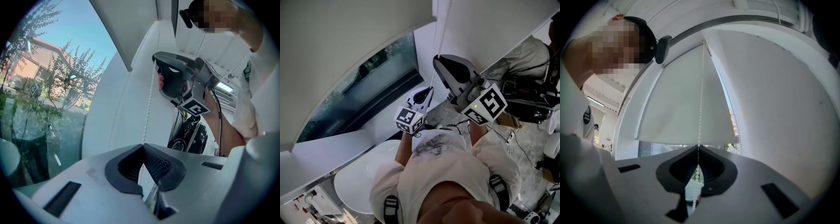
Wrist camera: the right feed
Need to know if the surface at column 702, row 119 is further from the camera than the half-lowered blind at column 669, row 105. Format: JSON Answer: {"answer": false}
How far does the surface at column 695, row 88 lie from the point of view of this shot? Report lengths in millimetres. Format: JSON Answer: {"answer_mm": 337}
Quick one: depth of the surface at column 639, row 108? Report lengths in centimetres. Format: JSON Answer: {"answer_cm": 53}
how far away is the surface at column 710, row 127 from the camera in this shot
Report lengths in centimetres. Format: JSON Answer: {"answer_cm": 22}
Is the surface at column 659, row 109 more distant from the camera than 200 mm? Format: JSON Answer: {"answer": true}
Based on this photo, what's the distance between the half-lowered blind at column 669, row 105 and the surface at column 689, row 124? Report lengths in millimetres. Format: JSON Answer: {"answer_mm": 204}
